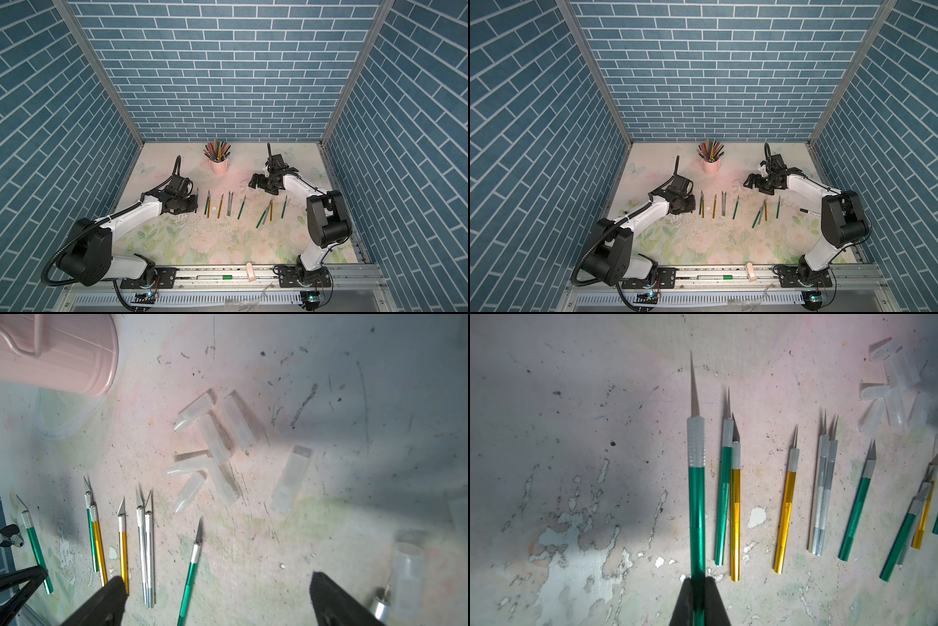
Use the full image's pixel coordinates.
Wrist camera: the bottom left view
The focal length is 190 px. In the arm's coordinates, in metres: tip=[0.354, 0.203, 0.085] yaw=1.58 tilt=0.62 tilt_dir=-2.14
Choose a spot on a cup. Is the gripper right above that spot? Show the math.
Cup: at (26, 345)
Where the gripper would land: (259, 527)
Gap right in the image ≈ -0.162 m
Gap up in the image ≈ 0.131 m
Image right, in the arm's axes = (cos(yaw), sin(yaw)) = (cos(1.58), sin(1.58)) = (-0.009, 1.000)
Image up, in the arm's axes = (-sin(yaw), cos(yaw)) = (-1.000, -0.009)
Move = gap right × image right + gap up × image up = -0.162 × (-0.009, 1.000) + 0.131 × (-1.000, -0.009) = (-0.130, -0.163) m
Goal = tip + move = (0.354, 0.203) + (-0.130, -0.163) = (0.224, 0.040) m
Length of the move = √((-0.130)² + (-0.163)²) = 0.208 m
Lined up (within 0.02 m)? 0.208 ≥ 0.02, so no
